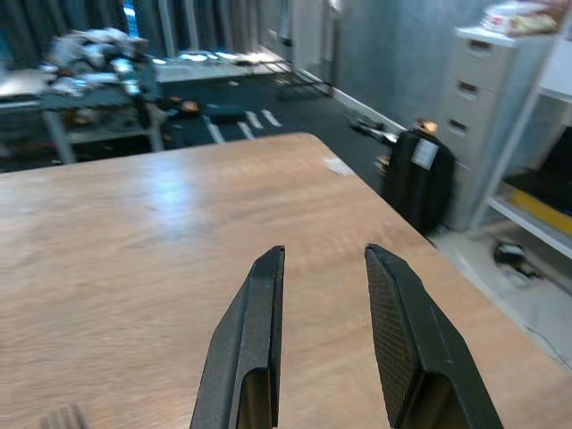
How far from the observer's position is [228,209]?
432 mm

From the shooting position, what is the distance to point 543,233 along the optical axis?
1.19 m

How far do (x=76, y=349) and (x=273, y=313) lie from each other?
0.860 ft

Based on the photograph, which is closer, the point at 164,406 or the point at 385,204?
the point at 164,406

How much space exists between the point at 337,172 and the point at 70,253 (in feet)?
1.12

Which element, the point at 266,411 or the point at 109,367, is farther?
the point at 109,367

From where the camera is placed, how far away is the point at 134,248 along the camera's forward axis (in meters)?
0.37

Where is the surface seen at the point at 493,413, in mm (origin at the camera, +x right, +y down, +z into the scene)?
(36, 36, 63)

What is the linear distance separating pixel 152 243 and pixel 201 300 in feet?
0.34

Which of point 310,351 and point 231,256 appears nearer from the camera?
point 310,351

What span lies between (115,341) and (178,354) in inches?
2.05

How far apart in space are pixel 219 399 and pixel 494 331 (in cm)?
28.8

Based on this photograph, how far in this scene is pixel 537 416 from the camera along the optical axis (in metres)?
0.23

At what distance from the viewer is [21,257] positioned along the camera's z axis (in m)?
0.36

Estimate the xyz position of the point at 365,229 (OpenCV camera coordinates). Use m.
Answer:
(0.088, 0.021, 0.398)

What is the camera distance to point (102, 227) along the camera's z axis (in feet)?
1.32

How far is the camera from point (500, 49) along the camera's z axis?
112.7 centimetres

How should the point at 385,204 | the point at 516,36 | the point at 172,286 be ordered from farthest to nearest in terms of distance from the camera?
the point at 516,36, the point at 385,204, the point at 172,286

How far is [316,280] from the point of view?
0.33m

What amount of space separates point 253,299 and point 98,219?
39.7cm

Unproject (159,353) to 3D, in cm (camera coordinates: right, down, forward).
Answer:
(-9.4, 10.6, 26.6)

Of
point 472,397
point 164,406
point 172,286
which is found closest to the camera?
point 472,397

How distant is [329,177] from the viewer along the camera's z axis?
497mm
